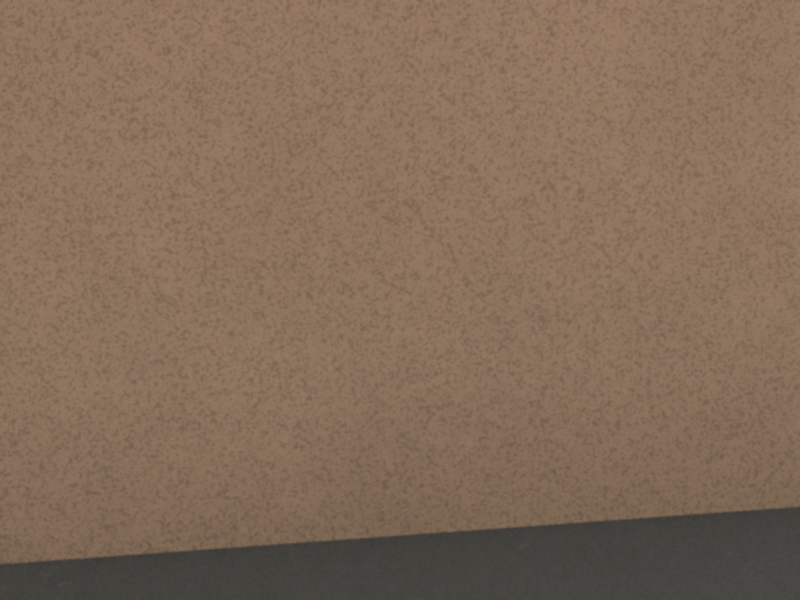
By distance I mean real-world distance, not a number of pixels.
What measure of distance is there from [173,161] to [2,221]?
0.047m

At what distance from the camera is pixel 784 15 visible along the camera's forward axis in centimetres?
69.8

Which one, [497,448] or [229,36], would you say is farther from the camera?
[497,448]

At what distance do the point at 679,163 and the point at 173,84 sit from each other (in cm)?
13.8

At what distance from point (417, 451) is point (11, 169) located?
13.5 cm

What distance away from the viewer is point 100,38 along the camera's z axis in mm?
671

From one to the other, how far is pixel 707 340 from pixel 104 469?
0.169 meters

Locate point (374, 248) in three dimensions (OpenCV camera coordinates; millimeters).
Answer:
(-7, -14, 698)

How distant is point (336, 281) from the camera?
0.699 metres

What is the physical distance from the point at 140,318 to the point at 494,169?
0.335ft

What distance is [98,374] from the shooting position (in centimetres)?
69.6

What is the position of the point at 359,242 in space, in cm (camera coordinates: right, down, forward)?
(-1.1, -1.5, 69.7)

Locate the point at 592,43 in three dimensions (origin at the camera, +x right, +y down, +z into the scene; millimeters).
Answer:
(51, -68, 692)

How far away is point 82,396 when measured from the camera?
2.286 ft

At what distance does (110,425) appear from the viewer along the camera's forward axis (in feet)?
2.297

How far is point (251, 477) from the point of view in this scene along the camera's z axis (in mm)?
711

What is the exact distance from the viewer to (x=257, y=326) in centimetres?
69.9

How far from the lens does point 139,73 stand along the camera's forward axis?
26.57 inches
